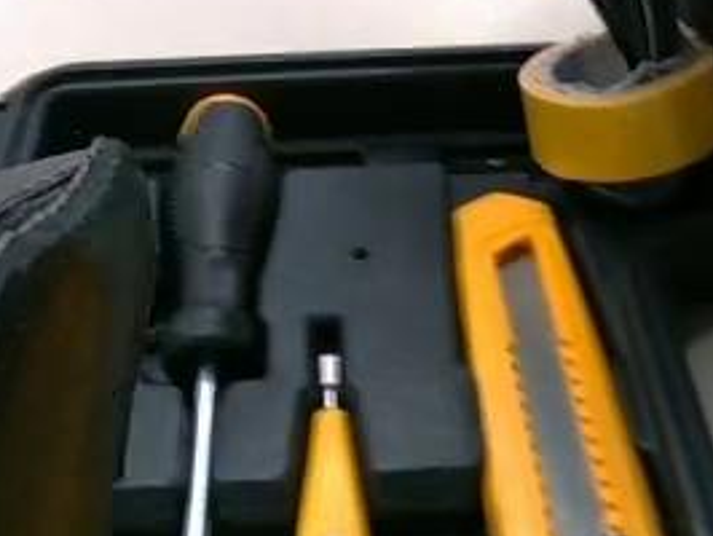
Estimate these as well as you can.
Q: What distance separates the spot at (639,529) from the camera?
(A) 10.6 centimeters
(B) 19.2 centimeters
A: (B) 19.2 centimeters
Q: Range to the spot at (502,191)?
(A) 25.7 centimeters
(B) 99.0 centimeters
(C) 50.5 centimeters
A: (A) 25.7 centimeters
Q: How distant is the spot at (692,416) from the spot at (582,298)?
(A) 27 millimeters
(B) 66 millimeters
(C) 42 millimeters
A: (C) 42 millimeters
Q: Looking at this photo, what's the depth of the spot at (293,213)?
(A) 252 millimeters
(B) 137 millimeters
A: (A) 252 millimeters
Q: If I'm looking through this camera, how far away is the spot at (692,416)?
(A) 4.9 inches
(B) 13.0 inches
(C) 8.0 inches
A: (C) 8.0 inches
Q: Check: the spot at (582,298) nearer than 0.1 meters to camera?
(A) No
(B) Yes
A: (A) No
